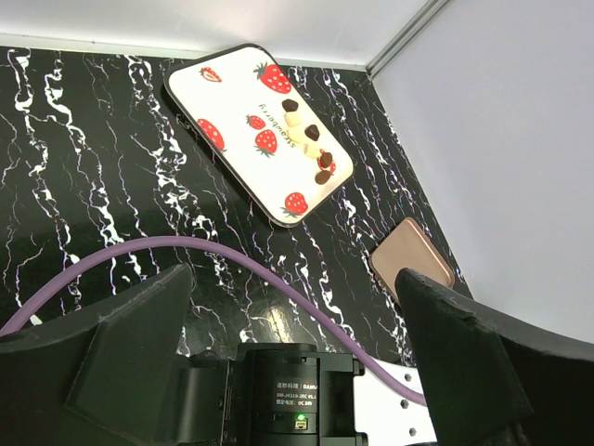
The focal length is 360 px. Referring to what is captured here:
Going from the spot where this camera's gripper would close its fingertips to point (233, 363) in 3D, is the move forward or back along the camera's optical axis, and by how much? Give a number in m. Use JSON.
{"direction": "forward", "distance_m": 0.093}

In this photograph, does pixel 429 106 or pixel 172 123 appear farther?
pixel 429 106

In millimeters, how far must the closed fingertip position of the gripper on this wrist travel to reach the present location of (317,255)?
522

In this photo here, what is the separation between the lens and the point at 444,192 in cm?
91.0

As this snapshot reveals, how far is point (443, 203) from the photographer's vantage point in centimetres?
90.5

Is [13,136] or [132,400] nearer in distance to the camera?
[132,400]

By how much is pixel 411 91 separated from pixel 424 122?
0.089 meters

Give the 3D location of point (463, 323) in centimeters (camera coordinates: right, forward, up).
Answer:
(4.2, 9.2, -2.5)

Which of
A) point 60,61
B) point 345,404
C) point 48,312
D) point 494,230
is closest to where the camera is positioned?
point 345,404

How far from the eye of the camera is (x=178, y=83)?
63.3 cm

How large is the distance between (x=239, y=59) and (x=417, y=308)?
0.723m

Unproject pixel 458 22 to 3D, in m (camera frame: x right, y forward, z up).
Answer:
(0.361, 0.809, 0.460)

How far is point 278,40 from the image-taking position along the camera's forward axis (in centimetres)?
77.7

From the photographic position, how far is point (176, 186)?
575 mm

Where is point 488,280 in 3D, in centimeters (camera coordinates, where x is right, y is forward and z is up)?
(46.2, 87.2, -13.0)

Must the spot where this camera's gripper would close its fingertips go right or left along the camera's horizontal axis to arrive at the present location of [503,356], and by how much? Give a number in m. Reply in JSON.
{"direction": "right", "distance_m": 0.044}

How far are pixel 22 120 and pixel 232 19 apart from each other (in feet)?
1.304

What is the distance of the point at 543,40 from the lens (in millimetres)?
693

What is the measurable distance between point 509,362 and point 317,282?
22.80 inches

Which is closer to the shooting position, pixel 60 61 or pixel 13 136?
pixel 13 136

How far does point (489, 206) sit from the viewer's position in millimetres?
833

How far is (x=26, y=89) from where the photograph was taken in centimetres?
51.1

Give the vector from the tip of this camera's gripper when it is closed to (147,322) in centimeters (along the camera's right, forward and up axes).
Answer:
(-4.3, -4.3, -0.9)

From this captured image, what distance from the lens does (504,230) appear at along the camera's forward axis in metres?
0.818

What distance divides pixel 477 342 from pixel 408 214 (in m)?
0.789

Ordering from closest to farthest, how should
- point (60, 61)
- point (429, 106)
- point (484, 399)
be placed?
1. point (484, 399)
2. point (60, 61)
3. point (429, 106)

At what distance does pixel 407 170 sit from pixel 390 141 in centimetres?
8.5
